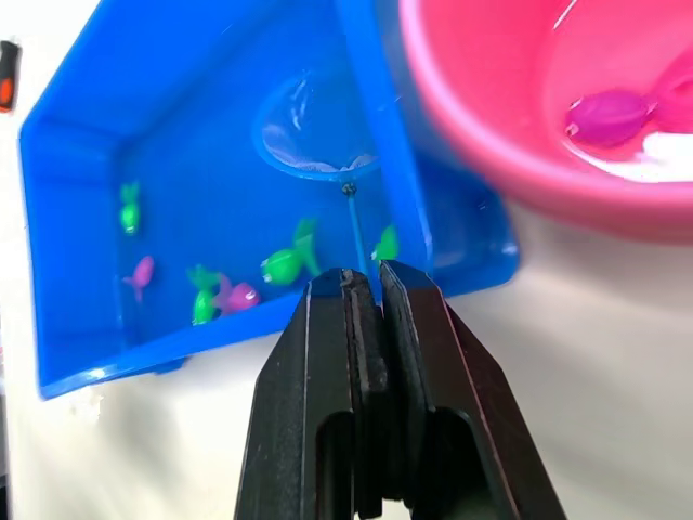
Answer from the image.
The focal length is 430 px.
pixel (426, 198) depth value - 10.9 centimetres
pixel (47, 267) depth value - 27.8 centimetres
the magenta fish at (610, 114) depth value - 12.7 centimetres
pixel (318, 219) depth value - 18.8 centimetres
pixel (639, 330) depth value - 13.1 centimetres
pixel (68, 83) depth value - 25.4 centimetres
